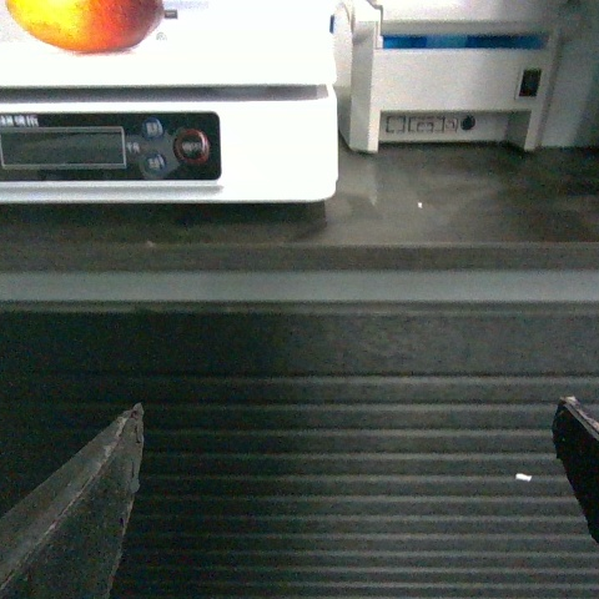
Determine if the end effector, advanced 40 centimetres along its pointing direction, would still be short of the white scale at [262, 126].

no

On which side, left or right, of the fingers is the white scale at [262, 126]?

left

